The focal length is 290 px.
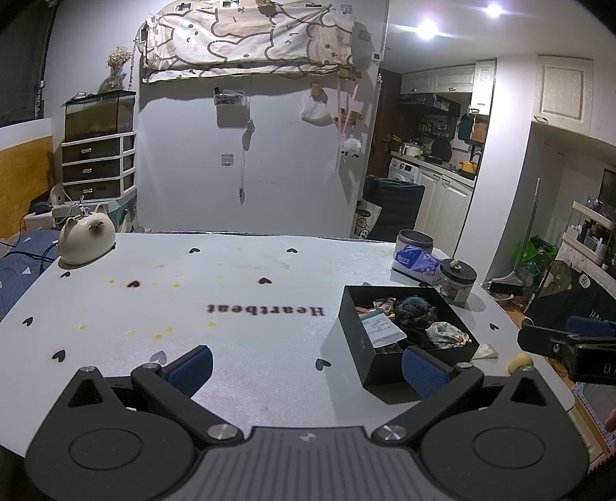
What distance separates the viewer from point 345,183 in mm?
1391

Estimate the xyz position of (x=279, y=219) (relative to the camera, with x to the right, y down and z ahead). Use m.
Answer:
(-0.143, -0.315, 1.438)

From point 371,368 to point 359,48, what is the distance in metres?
1.38

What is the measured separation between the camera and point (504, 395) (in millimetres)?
66

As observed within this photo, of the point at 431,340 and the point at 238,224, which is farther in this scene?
the point at 238,224

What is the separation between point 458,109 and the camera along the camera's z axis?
243.5cm

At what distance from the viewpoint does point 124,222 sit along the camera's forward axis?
3.661 ft

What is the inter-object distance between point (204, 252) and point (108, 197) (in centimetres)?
73.5

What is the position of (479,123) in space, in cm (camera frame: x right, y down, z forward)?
(144.6, -133.0, 182.3)

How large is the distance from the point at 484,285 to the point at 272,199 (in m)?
1.55

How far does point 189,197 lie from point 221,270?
0.86 meters

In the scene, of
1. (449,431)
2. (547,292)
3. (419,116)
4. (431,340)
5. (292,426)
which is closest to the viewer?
(449,431)

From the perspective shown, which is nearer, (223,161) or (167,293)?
(167,293)

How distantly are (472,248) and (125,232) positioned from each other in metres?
2.25

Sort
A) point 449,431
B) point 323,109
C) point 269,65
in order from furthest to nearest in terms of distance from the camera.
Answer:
1. point 323,109
2. point 269,65
3. point 449,431

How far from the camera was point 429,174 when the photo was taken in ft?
8.08

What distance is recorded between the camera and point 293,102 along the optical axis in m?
1.14

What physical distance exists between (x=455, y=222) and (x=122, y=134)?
2.36 metres

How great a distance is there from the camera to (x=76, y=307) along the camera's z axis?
0.44 meters

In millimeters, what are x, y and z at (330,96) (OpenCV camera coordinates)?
(108, -861, 1137)

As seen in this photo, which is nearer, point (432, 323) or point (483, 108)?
point (432, 323)

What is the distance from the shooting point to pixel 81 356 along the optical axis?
1.155 feet

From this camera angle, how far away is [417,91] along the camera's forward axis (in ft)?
8.31
